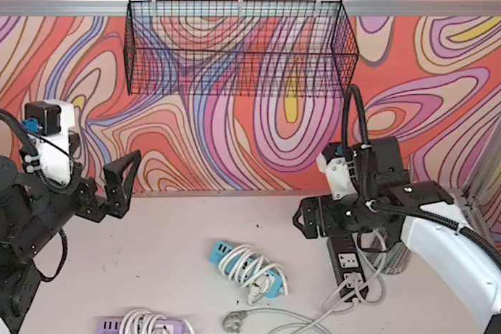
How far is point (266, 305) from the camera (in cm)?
103.1
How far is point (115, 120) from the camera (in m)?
1.120
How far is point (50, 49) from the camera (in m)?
0.994
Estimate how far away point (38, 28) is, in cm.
96.5
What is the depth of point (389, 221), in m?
0.684
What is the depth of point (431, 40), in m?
0.995
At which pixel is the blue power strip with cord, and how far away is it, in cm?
(261, 280), 99.6 cm
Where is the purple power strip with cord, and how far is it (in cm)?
(140, 332), 92.5 cm
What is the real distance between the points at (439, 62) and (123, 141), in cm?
65.3
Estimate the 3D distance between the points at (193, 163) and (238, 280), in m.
0.323
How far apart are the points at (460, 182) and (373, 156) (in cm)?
65.8
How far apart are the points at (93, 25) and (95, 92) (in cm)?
13.7
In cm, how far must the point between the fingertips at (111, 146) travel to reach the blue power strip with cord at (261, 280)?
43.2
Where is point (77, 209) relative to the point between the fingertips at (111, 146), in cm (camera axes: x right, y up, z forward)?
-3.0, -8.5, -6.2
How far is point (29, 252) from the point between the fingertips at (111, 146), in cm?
18.9
